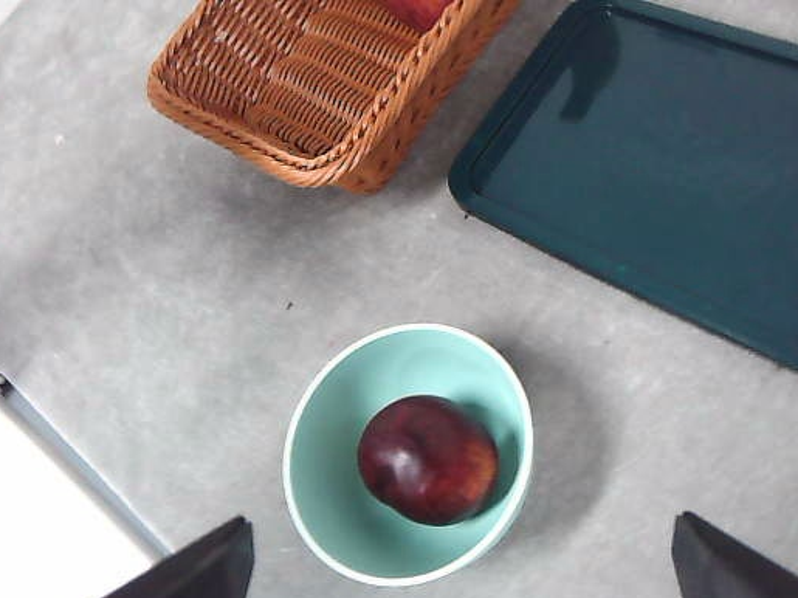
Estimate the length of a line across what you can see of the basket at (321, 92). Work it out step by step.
Actual span ~ 18.8 cm
Edges: (149, 96), (443, 96)
Span in pixels = 443 - 149 = 294 px
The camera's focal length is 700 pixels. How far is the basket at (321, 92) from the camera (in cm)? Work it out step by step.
Distance from the camera = focal length * actual span / span in pixels = 700 * 18.8 / 294 = 44.8 cm
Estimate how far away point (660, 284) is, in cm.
35.2
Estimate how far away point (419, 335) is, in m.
0.333
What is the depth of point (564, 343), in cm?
36.5
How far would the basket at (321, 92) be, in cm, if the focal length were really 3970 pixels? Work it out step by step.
Distance from the camera = focal length * actual span / span in pixels = 3970 * 18.8 / 294 = 253.9 cm
